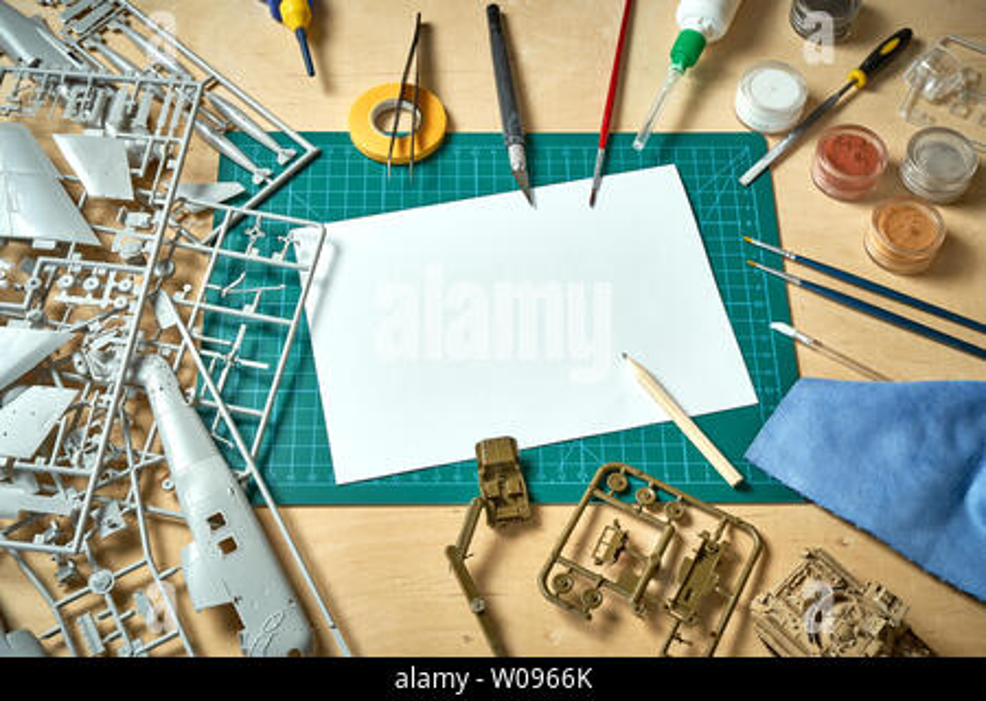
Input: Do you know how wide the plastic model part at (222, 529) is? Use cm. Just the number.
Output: 5.3
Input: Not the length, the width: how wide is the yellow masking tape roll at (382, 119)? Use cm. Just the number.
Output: 7.4
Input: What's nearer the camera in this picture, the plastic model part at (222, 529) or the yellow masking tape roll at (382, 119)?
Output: plastic model part
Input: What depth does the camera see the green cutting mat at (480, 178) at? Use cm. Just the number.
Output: 88.9
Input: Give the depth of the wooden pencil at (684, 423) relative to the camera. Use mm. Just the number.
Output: 817
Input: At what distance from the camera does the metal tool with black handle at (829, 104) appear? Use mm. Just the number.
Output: 894
